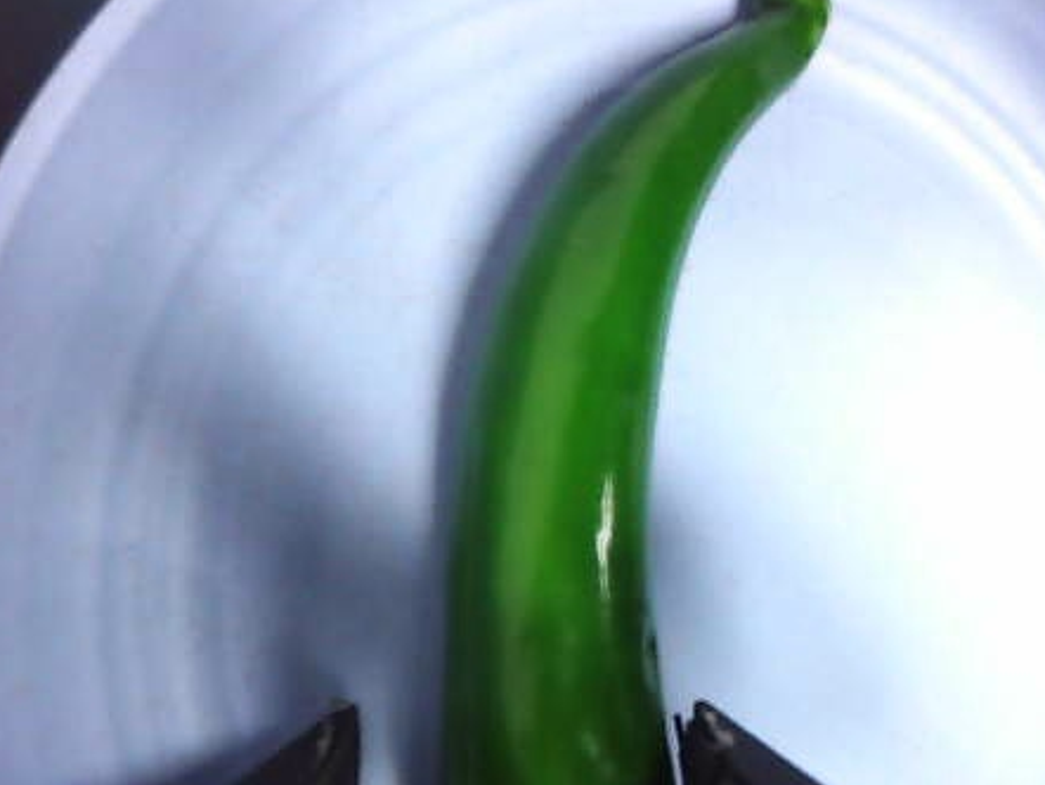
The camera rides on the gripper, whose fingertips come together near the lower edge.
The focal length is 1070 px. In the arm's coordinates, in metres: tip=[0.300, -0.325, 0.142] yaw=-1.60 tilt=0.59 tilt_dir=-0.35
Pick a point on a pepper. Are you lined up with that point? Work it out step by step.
Pepper: pixel (566, 620)
Spot straight below the gripper: (532, 781)
Gap right in the image ~ 0.004 m
Gap up in the image ~ 0.019 m
Image right, in the arm's axes = (cos(yaw), sin(yaw)) = (cos(-1.60), sin(-1.60)) = (-0.029, -1.000)
Image up, in the arm's axes = (-sin(yaw), cos(yaw)) = (1.000, -0.029)
Move = gap right * image right + gap up * image up = 0.004 * (-0.029, -1.000) + 0.019 * (1.000, -0.029) = (0.019, -0.005) m
Goal = tip + move = (0.300, -0.325) + (0.019, -0.005) = (0.319, -0.330) m
Distance to move = sqrt(0.019**2 + (-0.005)**2) = 0.01965 m
Lined up (within 0.02 m)? 0.01965 < 0.02, so yes
